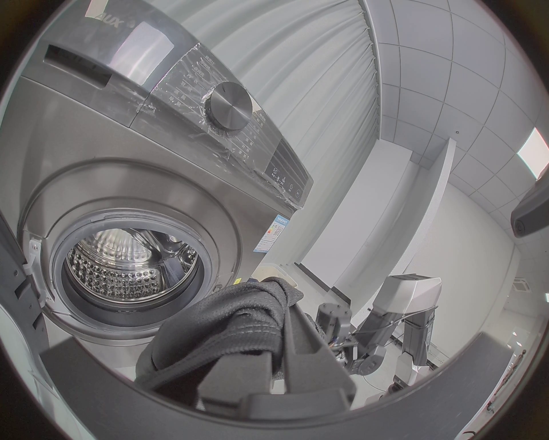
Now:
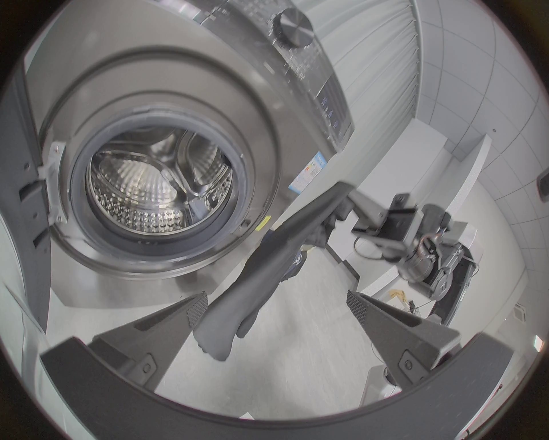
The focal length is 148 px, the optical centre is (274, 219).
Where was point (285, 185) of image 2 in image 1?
[250, 250]
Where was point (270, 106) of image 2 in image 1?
[218, 193]
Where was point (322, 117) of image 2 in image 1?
[274, 187]
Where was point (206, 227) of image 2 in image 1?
[180, 293]
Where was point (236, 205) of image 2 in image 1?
[204, 277]
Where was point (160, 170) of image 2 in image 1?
[133, 234]
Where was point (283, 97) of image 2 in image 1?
[229, 182]
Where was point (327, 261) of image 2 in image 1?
[314, 291]
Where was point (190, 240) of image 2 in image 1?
[166, 307]
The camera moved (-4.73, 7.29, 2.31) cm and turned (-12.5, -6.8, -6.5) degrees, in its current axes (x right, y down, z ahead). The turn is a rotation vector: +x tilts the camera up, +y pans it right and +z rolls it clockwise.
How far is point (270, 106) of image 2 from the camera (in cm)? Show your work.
In image 1: (218, 193)
Lens distortion: too large to triangulate
Depth ~ 18.9 cm
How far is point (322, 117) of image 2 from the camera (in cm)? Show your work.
In image 1: (274, 187)
Lens distortion: too large to triangulate
Depth ~ 23.9 cm
